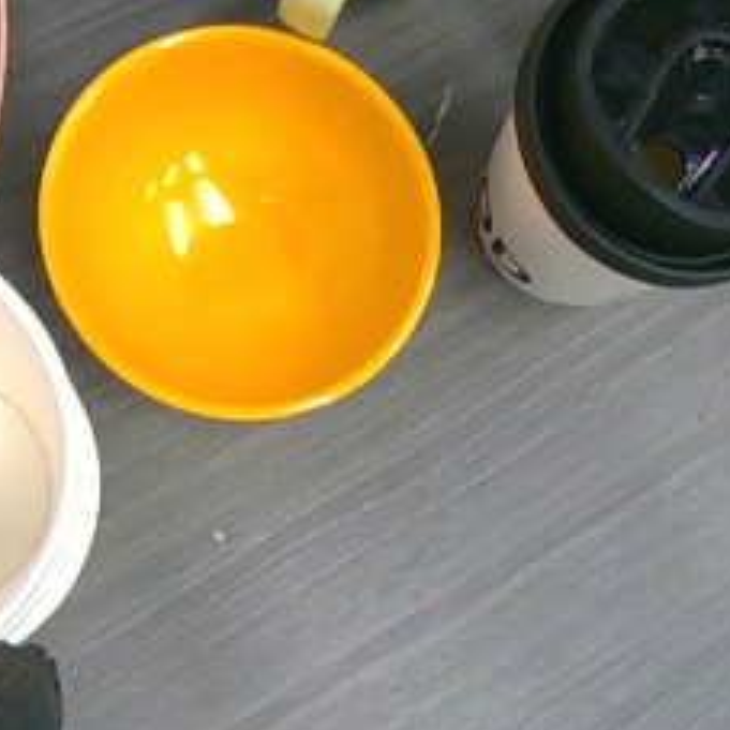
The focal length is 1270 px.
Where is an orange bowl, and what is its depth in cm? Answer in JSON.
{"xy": [242, 217], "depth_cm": 39.2}
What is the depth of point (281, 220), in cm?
39.4
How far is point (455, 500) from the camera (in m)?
0.425
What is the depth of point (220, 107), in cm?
37.3
